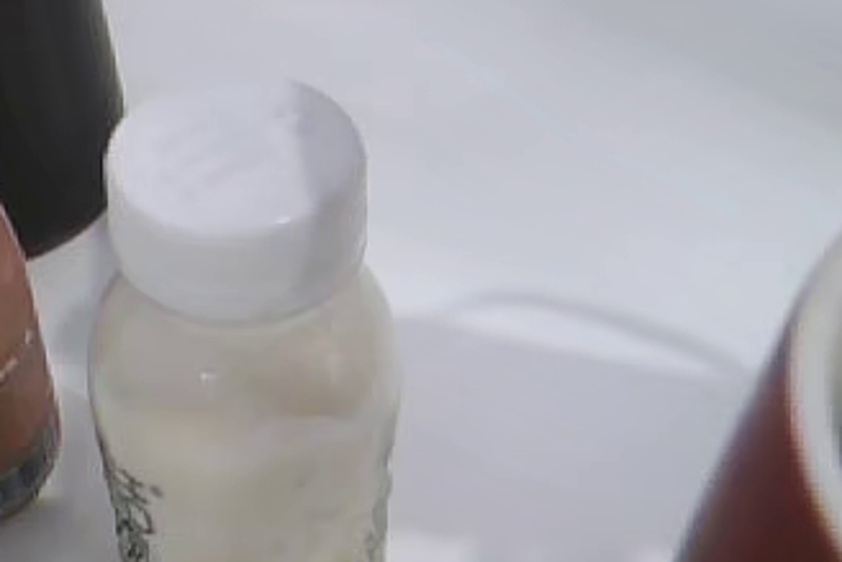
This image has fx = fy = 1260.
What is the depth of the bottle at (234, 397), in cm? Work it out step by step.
True size ~ 5.1 cm
Opposite edges: (96, 416), (397, 376)
Size in pixels = sqrt((397 - 96)**2 + (416 - 376)**2) = 304 px
Depth = focal length * true size / size in pixels = 1260 * 5.1 / 304 = 21.1 cm
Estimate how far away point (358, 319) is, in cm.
20.2
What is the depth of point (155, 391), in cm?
20.1
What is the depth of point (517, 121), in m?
0.414
